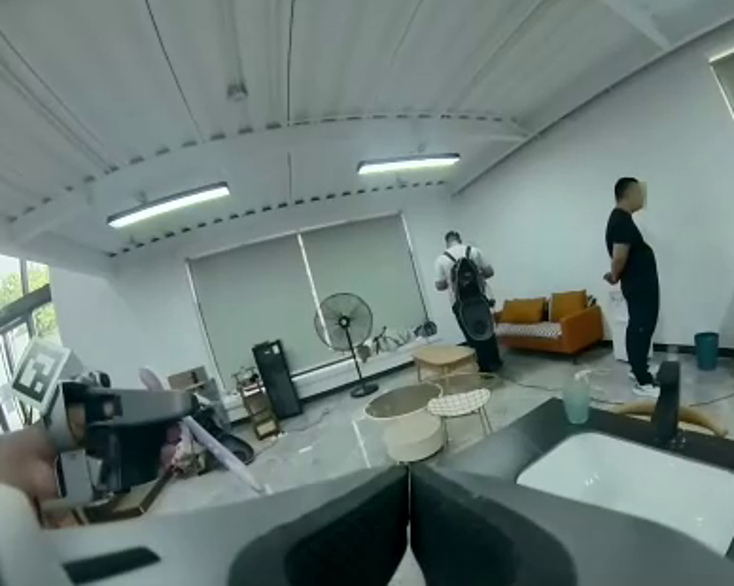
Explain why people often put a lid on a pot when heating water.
A lid traps heat and steam, so the water boils sooner and uses less energy.
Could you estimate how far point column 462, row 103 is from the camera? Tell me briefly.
2.40 metres or so.
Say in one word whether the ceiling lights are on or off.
On
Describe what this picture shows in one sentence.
A wide-angle view of a bright room shows two people standing near an orange sofa, with a standing fan, low round tables, and a white sink beside the dark gripper in the foreground.
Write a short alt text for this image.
Two people stand in a white-walled room with an orange sofa, a black fan and a sink, seen past a gripper.
